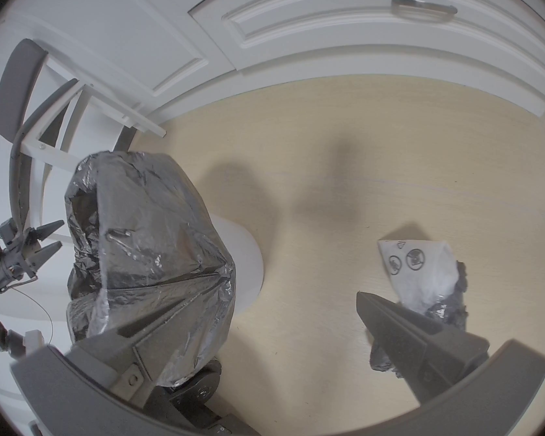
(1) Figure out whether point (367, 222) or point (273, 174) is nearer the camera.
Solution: point (367, 222)
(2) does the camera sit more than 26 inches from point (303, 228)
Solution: no
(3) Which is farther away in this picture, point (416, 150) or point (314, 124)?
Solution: point (314, 124)
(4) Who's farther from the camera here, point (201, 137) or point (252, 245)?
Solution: point (201, 137)
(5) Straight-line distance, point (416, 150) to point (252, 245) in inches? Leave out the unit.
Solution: 12.8
